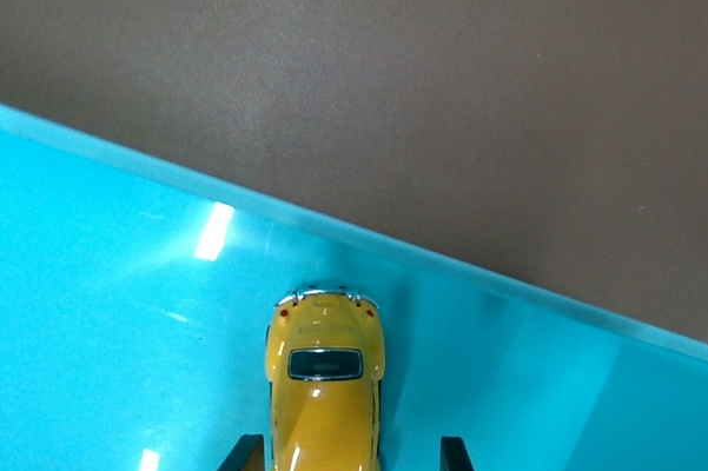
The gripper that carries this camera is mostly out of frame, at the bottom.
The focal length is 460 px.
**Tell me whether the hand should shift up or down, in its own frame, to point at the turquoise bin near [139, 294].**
up

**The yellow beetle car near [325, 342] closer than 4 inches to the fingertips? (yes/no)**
Yes

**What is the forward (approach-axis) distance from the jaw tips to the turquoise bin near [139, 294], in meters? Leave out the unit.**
0.025

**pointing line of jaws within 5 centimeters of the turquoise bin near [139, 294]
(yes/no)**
No

